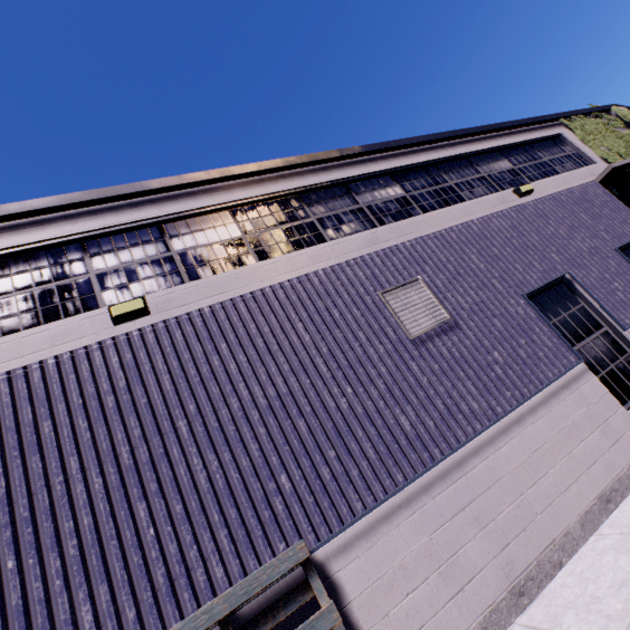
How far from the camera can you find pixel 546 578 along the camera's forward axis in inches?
172

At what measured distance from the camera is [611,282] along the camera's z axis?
7516mm

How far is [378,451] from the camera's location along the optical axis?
15.7ft

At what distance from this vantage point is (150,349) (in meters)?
4.94

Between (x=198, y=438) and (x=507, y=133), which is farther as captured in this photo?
(x=507, y=133)

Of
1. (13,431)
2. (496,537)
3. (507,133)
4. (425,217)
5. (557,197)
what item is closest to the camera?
(13,431)

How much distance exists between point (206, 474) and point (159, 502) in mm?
539

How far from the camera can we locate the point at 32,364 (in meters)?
4.57

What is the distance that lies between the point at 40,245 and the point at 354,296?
193 inches

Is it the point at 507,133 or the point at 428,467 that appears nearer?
the point at 428,467

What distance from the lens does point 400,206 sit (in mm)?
7719

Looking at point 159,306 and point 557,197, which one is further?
point 557,197

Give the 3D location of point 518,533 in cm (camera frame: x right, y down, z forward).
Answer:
(262, 279, 458)

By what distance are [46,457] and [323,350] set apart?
11.6 ft

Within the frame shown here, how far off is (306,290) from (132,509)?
3660 millimetres

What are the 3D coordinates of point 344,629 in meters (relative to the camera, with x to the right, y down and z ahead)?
(0.29, 3.00, 3.49)

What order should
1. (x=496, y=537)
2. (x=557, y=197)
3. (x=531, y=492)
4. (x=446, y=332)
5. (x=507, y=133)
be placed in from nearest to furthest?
(x=496, y=537)
(x=531, y=492)
(x=446, y=332)
(x=557, y=197)
(x=507, y=133)

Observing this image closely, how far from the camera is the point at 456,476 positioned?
4807 millimetres

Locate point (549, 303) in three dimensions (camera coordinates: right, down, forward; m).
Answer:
(4.70, -0.25, 7.04)

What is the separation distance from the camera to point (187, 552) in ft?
12.8

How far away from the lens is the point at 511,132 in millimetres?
10166

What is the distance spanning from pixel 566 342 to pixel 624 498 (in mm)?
2484

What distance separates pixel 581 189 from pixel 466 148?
10.8 feet
